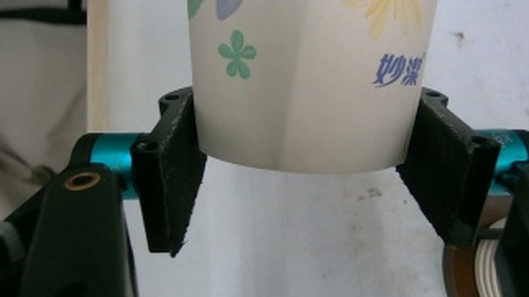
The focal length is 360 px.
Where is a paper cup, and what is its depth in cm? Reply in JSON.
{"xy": [312, 4], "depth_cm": 6.1}
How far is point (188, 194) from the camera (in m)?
0.087
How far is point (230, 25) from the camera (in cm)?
6.8
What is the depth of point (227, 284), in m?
0.203
